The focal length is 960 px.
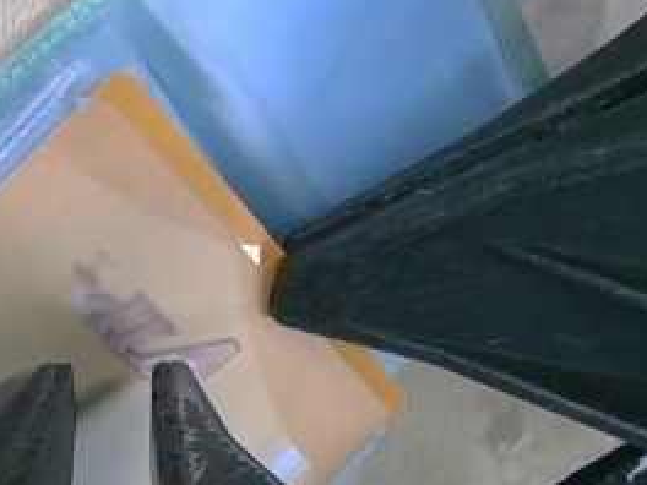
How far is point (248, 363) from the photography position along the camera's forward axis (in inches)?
6.63

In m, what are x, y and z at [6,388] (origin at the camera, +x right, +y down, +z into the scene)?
(-0.051, 0.024, 0.148)

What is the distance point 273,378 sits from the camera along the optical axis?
172 mm

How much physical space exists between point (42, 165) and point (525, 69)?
0.384 ft

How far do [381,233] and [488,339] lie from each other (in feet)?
0.09

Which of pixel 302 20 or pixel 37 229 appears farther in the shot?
pixel 302 20

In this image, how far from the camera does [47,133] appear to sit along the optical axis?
0.14 m

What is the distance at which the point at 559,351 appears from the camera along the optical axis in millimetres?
166

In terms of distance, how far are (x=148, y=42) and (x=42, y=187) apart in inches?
1.24

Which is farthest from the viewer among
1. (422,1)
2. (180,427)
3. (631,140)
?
(422,1)

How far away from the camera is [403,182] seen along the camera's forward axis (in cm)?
16.2

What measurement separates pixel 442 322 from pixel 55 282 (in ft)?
0.21

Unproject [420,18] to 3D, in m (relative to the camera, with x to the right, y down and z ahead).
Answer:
(0.019, -0.045, 0.195)

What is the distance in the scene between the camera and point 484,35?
207 millimetres

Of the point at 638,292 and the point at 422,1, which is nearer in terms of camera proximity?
the point at 638,292

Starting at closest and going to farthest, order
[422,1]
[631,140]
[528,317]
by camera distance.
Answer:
[631,140]
[528,317]
[422,1]

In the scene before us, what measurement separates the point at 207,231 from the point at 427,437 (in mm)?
92

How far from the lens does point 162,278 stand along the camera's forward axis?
0.15 m

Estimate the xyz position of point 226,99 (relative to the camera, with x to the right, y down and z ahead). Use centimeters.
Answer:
(-1.7, -2.5, 16.6)

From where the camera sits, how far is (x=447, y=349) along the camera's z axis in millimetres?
166

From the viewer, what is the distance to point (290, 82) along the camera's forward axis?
0.17 metres

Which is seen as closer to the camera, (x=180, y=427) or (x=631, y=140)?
(x=180, y=427)

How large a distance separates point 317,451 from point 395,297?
0.04 meters
